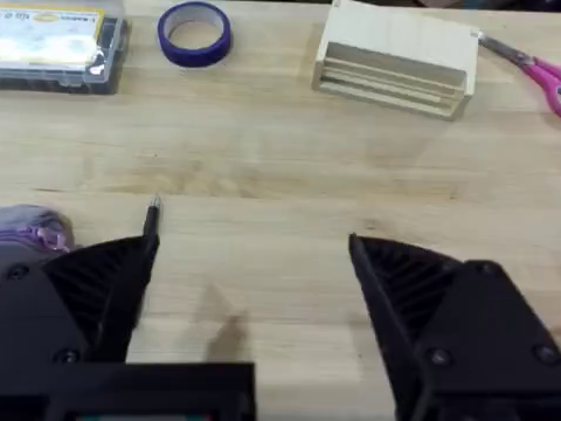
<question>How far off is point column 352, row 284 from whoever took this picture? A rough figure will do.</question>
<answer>The camera is 45 centimeters from point column 352, row 284.</answer>
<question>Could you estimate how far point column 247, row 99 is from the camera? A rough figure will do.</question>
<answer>I'd say 53 centimeters.</answer>
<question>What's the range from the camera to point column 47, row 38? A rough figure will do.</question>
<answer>About 51 centimeters from the camera.</answer>
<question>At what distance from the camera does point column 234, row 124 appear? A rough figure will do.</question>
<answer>Depth: 52 centimeters.</answer>
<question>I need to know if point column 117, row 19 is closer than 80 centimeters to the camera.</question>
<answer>Yep.</answer>
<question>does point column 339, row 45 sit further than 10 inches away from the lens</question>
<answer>Yep.</answer>
